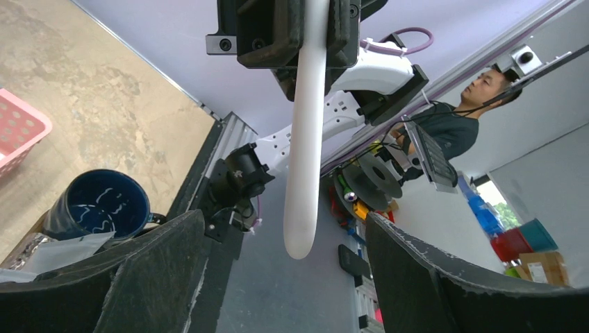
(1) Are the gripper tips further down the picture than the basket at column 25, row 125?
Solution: Yes
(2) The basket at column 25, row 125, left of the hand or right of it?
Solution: Left
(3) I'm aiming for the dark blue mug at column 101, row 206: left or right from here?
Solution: Left
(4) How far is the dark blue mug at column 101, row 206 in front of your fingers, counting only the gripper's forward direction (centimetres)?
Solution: Approximately 13.7cm
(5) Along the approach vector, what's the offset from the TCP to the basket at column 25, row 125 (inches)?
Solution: Approximately 7.8in
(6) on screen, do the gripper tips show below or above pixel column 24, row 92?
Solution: Below
